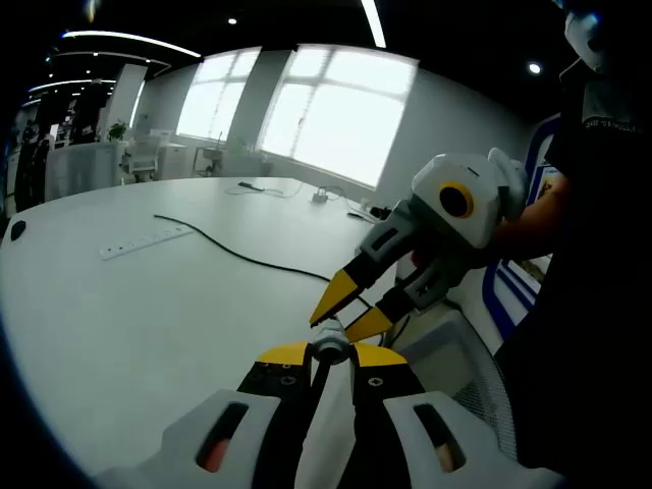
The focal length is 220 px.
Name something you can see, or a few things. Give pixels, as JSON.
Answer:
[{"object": "cable gland", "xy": [328, 348]}]

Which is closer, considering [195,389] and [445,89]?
[195,389]

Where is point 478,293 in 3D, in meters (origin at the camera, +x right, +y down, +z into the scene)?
(1.636, 0.522, 1.932)

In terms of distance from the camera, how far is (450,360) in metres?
0.252

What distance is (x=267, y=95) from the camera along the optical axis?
8.299 ft

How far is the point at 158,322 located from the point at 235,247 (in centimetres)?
33.1

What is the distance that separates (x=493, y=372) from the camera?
168 mm

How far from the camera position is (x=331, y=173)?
8.356ft

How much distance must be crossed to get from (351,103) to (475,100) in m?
1.558

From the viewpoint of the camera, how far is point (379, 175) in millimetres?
2384

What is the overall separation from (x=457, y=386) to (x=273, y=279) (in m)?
0.425

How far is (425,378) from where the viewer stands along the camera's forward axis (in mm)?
266

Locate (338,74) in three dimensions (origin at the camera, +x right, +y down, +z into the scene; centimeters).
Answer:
(11.5, -226.8, 218.2)

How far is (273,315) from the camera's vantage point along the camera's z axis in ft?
1.247

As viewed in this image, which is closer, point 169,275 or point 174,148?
point 169,275

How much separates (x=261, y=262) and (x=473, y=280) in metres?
2.455

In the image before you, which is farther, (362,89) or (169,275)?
(362,89)

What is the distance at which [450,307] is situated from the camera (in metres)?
2.371
